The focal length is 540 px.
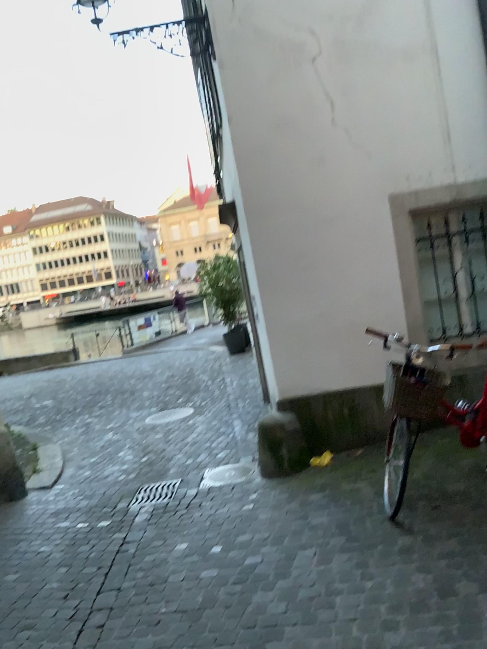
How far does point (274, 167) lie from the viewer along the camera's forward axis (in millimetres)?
4566

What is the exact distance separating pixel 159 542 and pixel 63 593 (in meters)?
0.69

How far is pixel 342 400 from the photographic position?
4.82 meters

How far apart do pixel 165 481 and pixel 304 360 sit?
171cm

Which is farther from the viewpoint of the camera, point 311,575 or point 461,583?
point 311,575

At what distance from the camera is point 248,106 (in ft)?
14.9

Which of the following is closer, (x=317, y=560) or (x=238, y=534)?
(x=317, y=560)

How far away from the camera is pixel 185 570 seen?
10.3ft

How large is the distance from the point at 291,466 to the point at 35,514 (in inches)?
85.5

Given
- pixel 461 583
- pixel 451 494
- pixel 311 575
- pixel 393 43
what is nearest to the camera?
pixel 461 583

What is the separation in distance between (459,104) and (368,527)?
11.1 feet

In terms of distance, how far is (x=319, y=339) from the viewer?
15.5 feet

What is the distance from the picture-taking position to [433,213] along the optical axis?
4.62 metres

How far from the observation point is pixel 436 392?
9.94ft

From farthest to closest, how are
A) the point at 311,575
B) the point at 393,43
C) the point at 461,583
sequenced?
the point at 393,43
the point at 311,575
the point at 461,583

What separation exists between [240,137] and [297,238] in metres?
0.97

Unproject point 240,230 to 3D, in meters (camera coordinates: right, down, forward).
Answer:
(-0.01, -0.75, 4.67)

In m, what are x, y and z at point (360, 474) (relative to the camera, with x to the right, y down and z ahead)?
(0.89, 1.19, 4.11)

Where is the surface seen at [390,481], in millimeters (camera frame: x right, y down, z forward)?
(831, 921, 3031)

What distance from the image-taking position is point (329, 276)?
465 cm

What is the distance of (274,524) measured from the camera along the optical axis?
3.50 meters

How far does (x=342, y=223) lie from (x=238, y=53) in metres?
1.65
